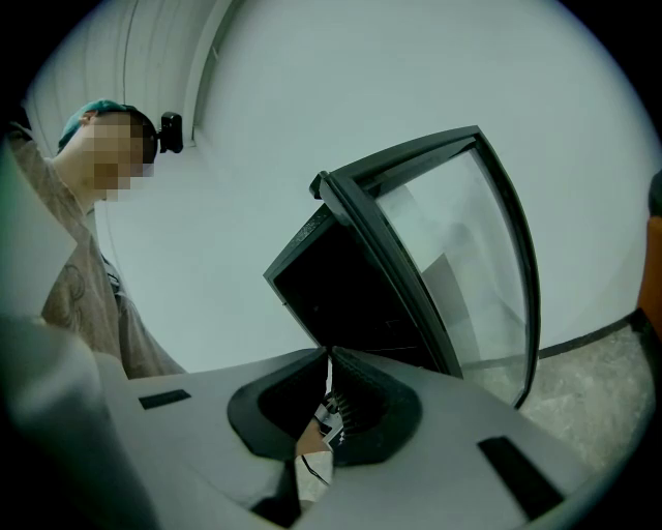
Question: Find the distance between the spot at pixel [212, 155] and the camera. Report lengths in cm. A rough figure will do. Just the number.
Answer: 93

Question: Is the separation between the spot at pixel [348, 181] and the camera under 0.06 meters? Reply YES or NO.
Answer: NO.

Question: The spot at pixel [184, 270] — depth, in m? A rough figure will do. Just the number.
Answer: 0.76

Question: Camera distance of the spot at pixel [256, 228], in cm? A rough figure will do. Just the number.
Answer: 98

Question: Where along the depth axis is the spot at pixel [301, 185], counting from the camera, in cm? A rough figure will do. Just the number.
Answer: 70

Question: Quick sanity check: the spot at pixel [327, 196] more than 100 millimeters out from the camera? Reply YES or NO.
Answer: YES.

